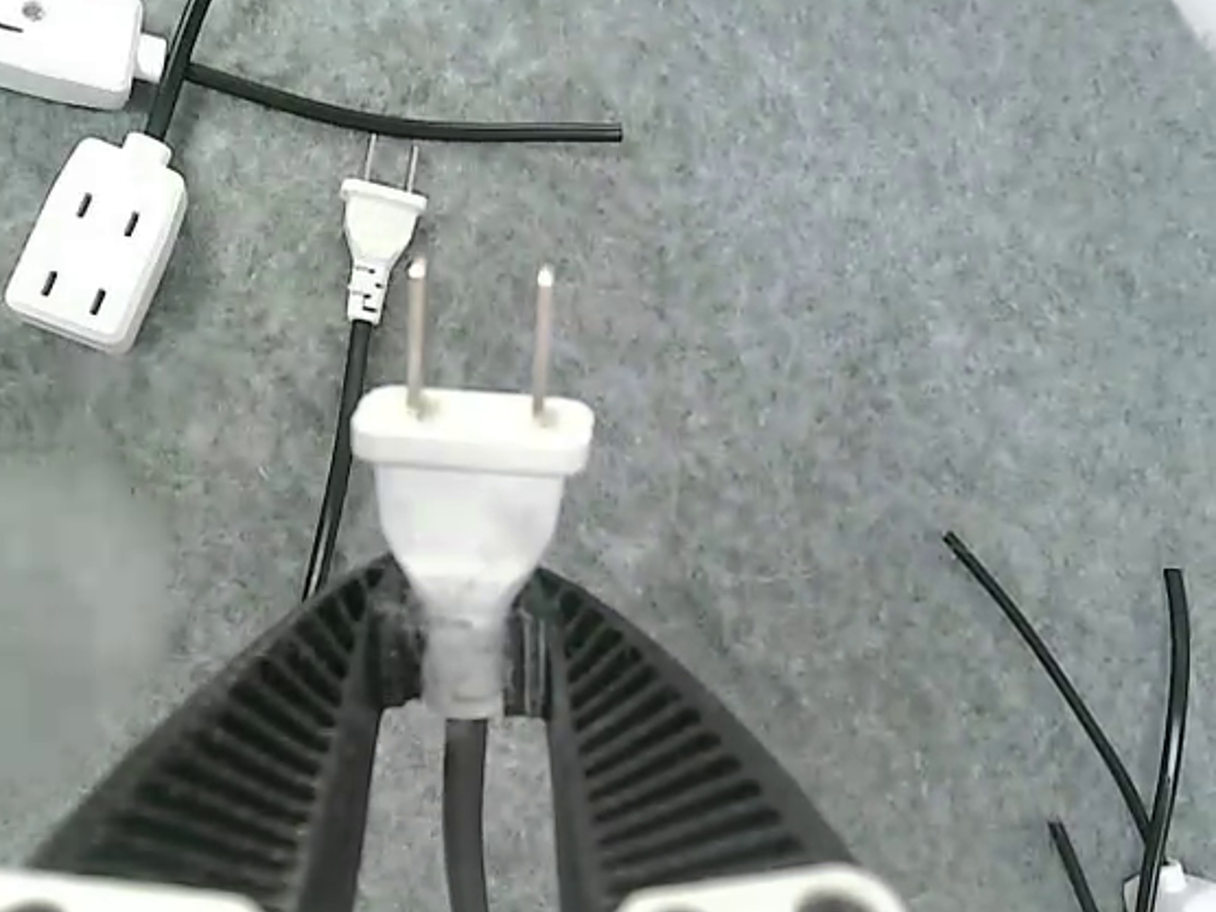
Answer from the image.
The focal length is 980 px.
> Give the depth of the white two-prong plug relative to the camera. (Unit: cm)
11.4
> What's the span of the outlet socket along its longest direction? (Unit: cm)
5.6
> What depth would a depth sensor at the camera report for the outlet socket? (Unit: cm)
24.7
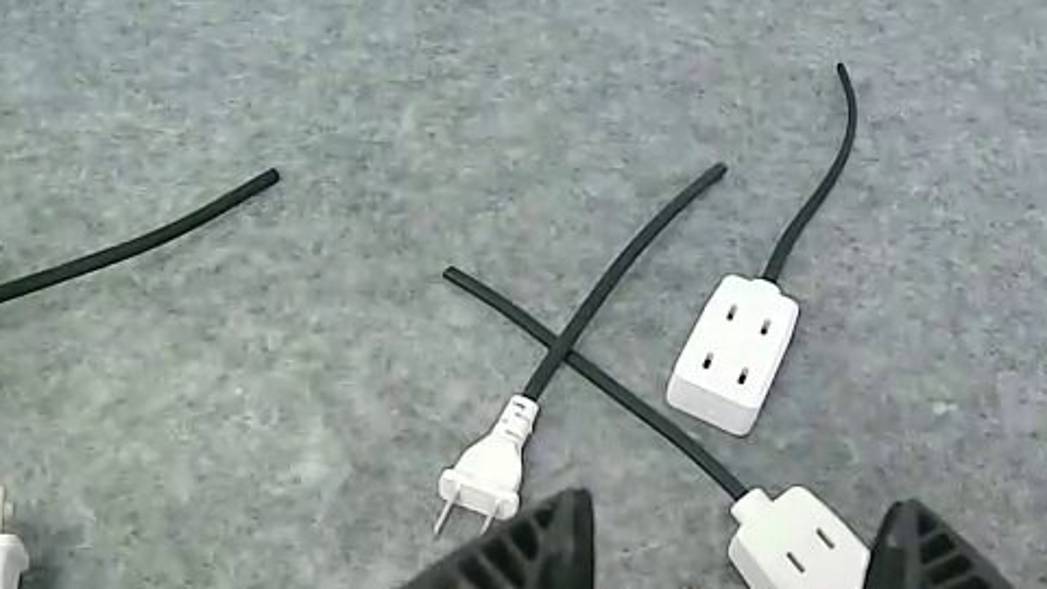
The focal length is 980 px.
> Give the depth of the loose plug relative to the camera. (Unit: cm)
28.9
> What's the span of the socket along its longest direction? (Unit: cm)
5.2
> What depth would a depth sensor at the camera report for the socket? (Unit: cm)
30.9
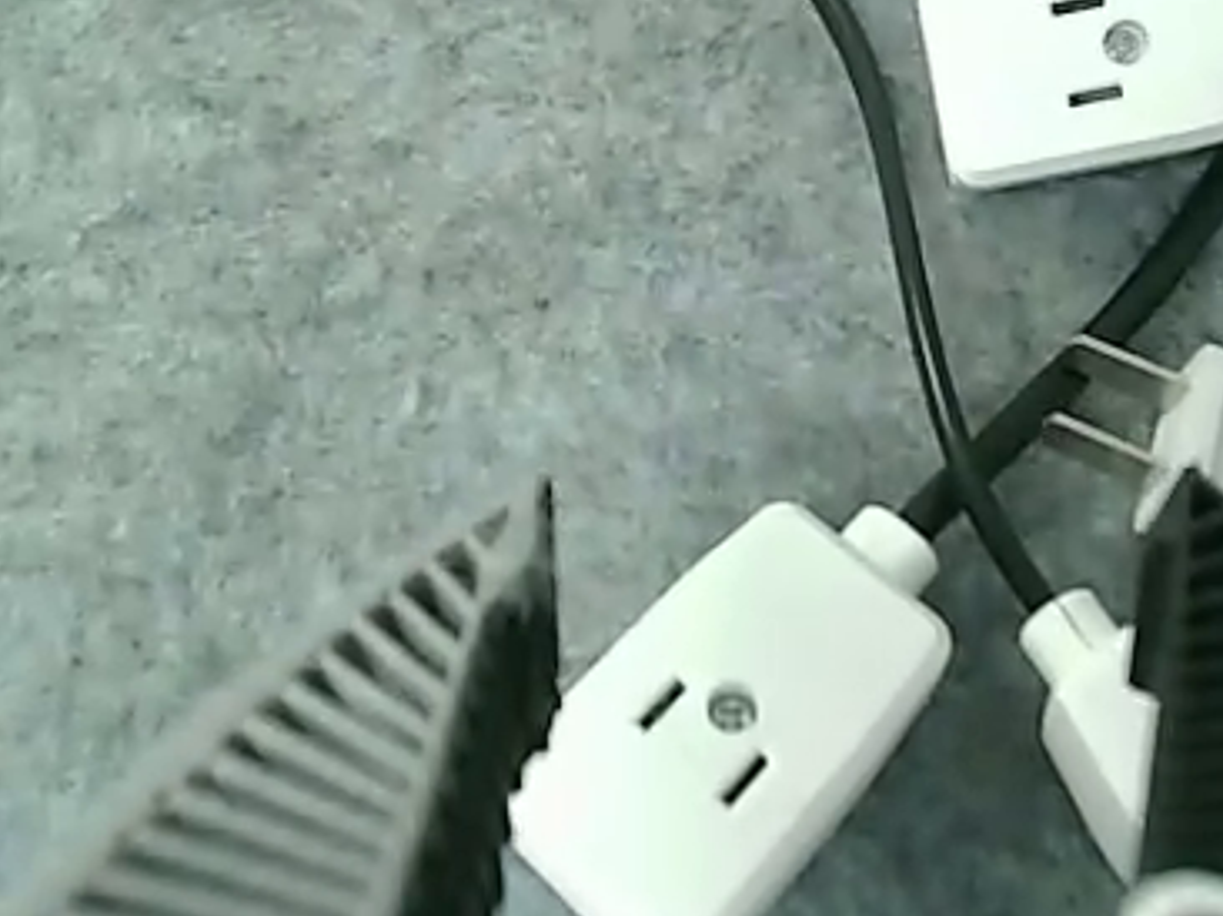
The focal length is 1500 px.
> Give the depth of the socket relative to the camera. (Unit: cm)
16.3
